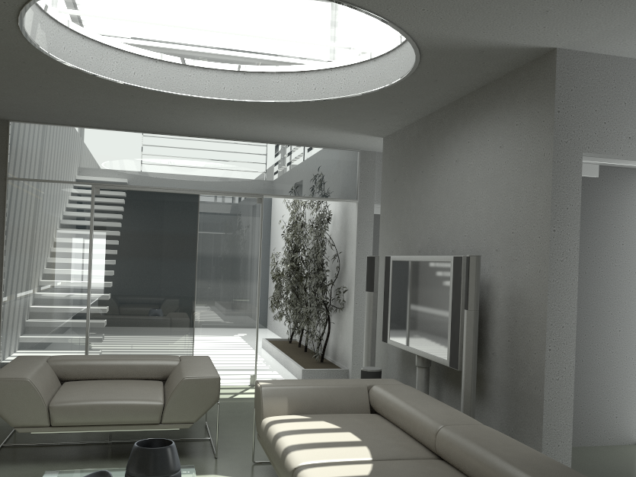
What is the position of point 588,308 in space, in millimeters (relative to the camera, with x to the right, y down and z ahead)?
(1691, 440, 4160)

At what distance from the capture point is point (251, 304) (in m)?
7.46

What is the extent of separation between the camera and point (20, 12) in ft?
12.5

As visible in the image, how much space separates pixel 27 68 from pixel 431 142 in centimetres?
318

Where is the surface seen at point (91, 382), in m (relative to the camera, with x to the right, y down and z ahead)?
(-1.69, 1.08, 5.08)

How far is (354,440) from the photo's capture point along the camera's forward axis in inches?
143

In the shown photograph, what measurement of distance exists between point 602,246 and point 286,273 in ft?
17.2

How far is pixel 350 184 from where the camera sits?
7.79 metres

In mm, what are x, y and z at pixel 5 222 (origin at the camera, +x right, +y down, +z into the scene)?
(-3150, -163, 6937)

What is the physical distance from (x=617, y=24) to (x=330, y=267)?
572 centimetres

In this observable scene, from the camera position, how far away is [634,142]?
407 cm

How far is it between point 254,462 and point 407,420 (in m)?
1.31

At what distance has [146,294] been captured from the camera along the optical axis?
720 cm

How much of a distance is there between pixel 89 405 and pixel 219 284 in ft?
9.86

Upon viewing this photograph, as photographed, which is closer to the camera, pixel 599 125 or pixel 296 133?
pixel 599 125

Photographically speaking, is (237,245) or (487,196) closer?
(487,196)

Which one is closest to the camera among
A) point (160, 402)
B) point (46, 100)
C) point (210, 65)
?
point (160, 402)

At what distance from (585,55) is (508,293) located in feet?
5.02

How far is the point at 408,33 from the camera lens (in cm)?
385

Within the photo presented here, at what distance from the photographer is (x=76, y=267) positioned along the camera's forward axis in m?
7.09

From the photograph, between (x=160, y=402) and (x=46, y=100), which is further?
(x=46, y=100)

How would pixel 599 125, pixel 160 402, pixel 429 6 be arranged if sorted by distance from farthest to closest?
pixel 160 402
pixel 599 125
pixel 429 6

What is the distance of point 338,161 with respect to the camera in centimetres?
777
